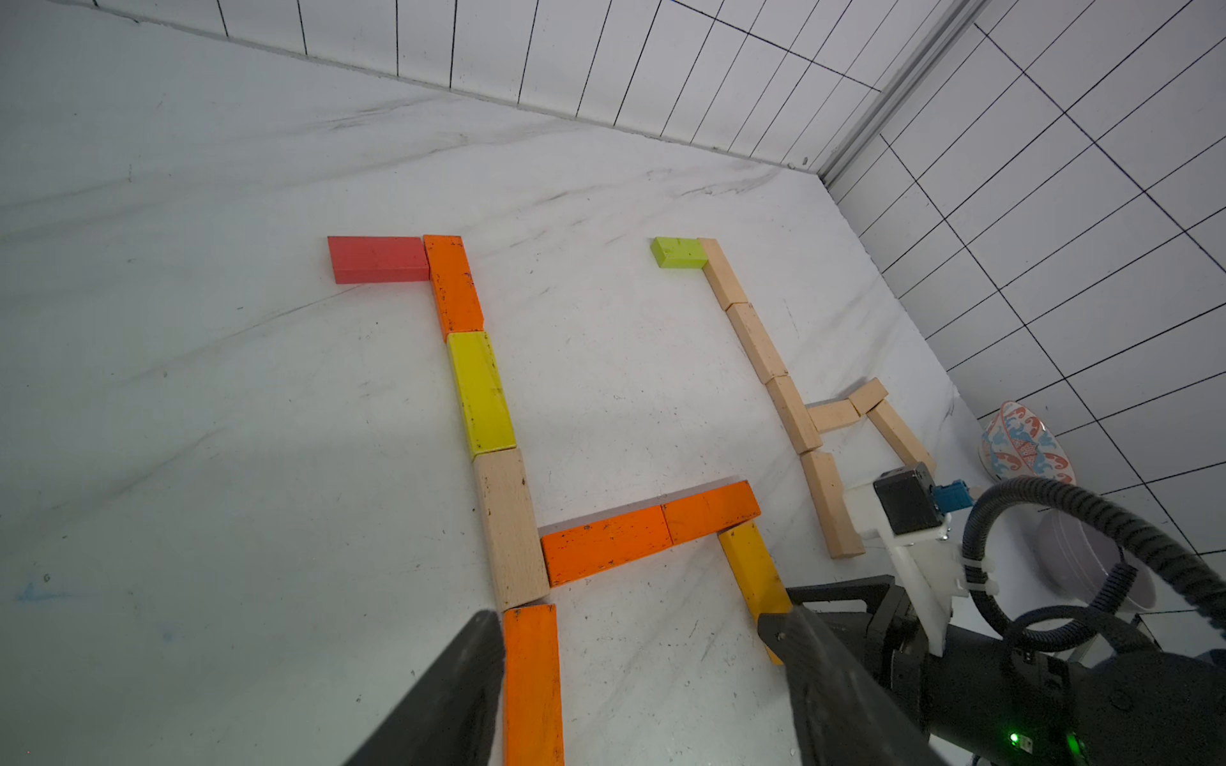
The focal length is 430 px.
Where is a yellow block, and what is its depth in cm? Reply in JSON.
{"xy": [487, 416], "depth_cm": 28.7}
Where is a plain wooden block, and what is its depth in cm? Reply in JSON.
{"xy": [513, 544], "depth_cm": 26.0}
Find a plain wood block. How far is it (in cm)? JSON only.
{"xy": [760, 349], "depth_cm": 44.9}
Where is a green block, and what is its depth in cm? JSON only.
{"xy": [679, 253], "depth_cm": 46.5}
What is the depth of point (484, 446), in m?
0.278
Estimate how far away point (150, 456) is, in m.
0.217
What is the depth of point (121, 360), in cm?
23.0
